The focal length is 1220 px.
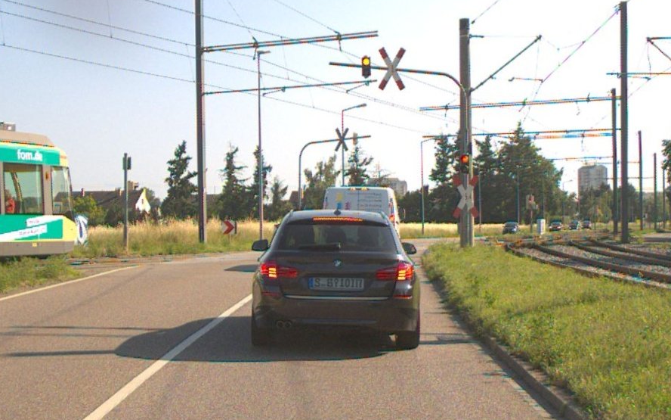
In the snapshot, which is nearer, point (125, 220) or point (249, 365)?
point (249, 365)

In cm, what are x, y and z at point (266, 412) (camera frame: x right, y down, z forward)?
(-52, 144, 911)

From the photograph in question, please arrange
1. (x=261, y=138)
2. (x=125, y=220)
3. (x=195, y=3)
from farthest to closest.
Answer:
(x=261, y=138) → (x=195, y=3) → (x=125, y=220)

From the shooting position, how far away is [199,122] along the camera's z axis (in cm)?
4707

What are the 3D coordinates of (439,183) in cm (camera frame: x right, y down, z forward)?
(318, -76, 3739)

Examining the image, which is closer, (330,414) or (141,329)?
(330,414)

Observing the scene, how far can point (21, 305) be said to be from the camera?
1827 cm

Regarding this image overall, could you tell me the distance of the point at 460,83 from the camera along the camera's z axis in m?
40.8

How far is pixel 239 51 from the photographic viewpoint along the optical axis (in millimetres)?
46426

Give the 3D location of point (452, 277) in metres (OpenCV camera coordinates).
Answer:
(2.18, 1.21, 22.93)

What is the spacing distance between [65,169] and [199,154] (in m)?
14.6

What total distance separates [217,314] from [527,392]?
7745mm

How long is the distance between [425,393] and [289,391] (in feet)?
3.70

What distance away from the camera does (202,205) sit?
47.0 meters

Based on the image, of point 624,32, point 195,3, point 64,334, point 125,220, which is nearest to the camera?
point 64,334

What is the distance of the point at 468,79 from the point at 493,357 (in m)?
28.7

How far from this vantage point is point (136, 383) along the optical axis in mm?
10550

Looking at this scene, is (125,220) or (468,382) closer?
(468,382)

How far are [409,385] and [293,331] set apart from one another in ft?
9.64

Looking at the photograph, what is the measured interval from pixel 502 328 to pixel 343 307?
2.14 metres

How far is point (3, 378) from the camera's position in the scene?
10.7 meters

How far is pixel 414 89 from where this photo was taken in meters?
37.3

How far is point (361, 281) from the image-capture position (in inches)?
498
